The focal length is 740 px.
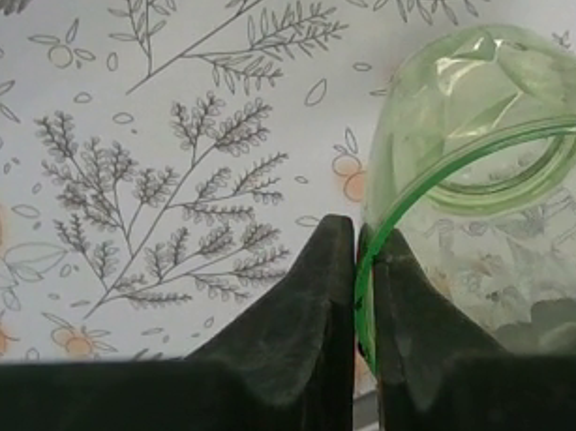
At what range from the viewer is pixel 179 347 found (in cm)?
31.5

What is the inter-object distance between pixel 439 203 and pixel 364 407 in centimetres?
11.5

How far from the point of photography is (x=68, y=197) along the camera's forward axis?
0.927 ft

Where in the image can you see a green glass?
(571, 199)

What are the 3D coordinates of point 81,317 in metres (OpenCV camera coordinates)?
(-0.083, 0.041, 0.311)

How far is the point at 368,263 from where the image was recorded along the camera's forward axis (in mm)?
118

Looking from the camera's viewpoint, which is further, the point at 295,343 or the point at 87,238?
the point at 87,238

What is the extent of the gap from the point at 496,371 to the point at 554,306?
5.51 inches

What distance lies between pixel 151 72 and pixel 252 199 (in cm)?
5.9

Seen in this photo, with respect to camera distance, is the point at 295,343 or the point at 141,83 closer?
the point at 295,343

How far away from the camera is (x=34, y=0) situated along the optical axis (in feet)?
0.804

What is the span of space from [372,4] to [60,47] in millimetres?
106

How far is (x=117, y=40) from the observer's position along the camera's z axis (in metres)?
0.249

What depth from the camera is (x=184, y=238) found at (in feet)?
0.940

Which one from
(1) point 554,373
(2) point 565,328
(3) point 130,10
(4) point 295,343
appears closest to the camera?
(1) point 554,373

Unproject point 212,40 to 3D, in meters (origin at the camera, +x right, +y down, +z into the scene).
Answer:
(-0.025, -0.059, 0.245)

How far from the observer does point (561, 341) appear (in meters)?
0.154

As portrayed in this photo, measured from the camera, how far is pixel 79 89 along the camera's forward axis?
10.21 inches
